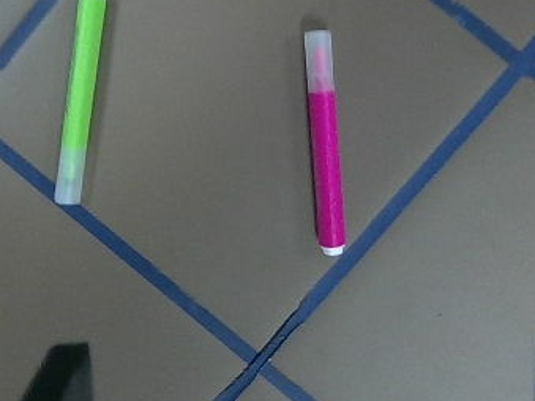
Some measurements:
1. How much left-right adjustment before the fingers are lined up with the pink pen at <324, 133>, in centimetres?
right: 2.7 cm
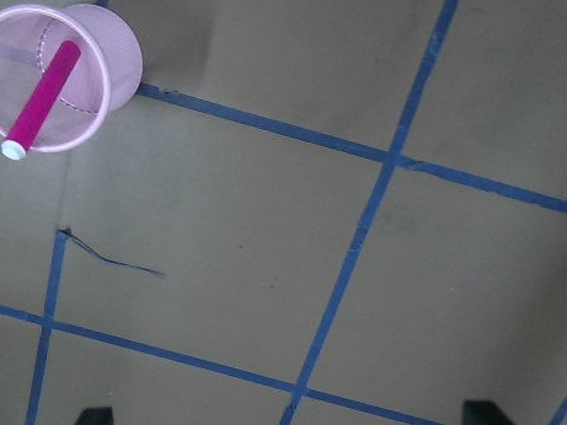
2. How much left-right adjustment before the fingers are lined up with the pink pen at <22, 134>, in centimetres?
left: 14.0 cm
